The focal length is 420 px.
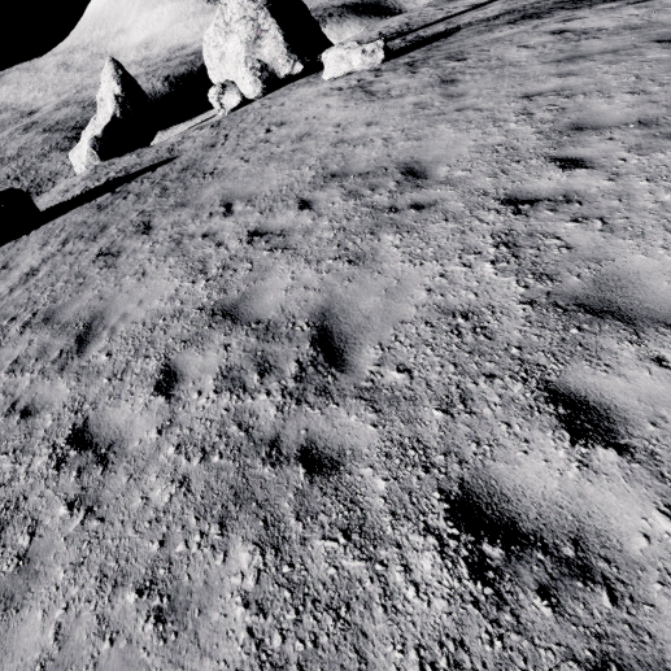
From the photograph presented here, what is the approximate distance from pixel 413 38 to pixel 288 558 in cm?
2652

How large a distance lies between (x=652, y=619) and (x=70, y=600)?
3748 mm

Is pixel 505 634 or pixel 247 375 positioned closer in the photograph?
pixel 505 634

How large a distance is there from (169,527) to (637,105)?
26.7ft

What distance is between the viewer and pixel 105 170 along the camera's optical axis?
58.7 ft

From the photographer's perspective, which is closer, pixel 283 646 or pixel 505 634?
pixel 505 634

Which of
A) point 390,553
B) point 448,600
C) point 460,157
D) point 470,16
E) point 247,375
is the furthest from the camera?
point 470,16

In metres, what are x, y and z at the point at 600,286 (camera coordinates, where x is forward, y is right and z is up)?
(3.74, 2.42, 0.45)

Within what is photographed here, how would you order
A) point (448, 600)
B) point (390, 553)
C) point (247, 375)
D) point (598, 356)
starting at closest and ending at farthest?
point (448, 600)
point (390, 553)
point (598, 356)
point (247, 375)

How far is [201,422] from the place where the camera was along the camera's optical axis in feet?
13.4

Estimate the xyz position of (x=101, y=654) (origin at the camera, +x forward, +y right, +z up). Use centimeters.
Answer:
(278, -154, -210)

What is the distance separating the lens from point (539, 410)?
3054 millimetres

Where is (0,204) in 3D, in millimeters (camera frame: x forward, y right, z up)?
(13170, -10470, 4106)

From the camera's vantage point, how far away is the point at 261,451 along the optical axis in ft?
11.9

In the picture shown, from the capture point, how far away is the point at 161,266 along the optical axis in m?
7.39

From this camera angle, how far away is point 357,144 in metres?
9.11

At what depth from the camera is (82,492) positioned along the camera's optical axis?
3.90 meters

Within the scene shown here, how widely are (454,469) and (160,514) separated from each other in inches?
94.6

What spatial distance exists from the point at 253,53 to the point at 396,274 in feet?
81.8

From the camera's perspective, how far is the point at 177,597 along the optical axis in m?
2.90

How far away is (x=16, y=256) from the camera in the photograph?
11452 mm

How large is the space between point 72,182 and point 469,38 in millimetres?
17259

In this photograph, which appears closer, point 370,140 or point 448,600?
point 448,600
